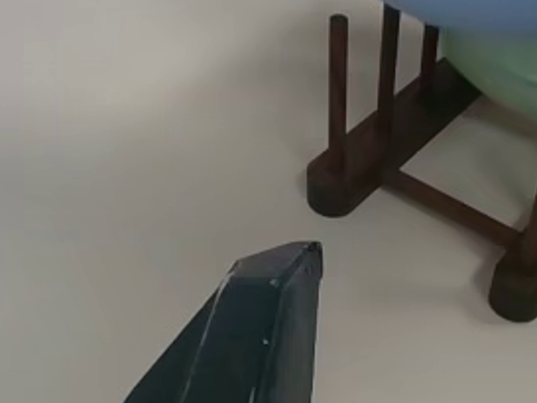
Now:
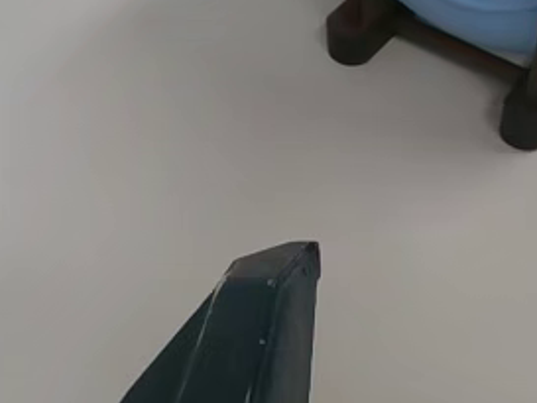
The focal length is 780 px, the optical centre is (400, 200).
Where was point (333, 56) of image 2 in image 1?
[313, 205]
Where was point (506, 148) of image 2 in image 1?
[496, 319]
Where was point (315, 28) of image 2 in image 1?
[295, 175]
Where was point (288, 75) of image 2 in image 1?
[262, 225]
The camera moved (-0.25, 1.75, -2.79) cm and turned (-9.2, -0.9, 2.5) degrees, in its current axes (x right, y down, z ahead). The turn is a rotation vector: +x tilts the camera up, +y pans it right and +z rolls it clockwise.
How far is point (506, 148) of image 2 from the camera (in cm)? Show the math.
Same point in image 1: (496, 319)
Lens distortion: small
Without the rotation = (496, 319) rotated by (9.2, 0.9, -2.5) degrees = (510, 188)
Shift in y = 188 - 148 = 40 px
Pixels from centre = 188 - 200 = -12 px
Depth = (focal length × move down - pixels from centre × move ahead) / shift = (780 × 1.75 - (-12) × (-2.79)) / 40 = (1365 - 33.48) / 40 = 1331.52 / 40 = 33.3 cm
